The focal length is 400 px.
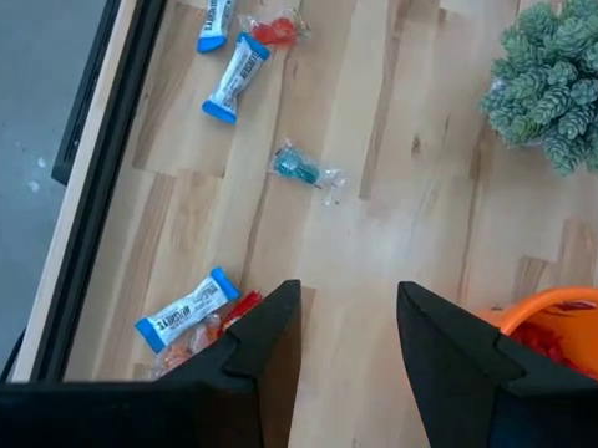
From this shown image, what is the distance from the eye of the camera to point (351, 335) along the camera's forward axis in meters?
0.387

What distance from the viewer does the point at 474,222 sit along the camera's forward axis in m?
0.404

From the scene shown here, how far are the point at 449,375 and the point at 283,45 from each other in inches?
15.67

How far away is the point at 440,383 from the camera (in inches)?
3.06

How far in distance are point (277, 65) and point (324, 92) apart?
0.055m

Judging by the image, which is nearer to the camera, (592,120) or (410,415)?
(592,120)

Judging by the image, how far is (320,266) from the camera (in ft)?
1.284

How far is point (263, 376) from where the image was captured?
60 millimetres

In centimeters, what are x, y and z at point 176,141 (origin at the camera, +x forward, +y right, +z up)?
(39.4, -11.8, 8.0)

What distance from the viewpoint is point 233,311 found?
369 millimetres

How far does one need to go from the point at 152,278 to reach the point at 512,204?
366 millimetres

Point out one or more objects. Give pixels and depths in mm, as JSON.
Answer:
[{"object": "table", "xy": [412, 187], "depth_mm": 404}]

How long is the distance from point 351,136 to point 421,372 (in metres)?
0.341

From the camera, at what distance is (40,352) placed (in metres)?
0.357

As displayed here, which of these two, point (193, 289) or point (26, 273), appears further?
point (26, 273)

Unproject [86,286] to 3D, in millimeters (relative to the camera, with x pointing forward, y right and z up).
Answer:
(376, -195, -58)

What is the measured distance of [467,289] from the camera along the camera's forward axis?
397 mm

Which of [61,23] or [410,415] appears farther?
[61,23]
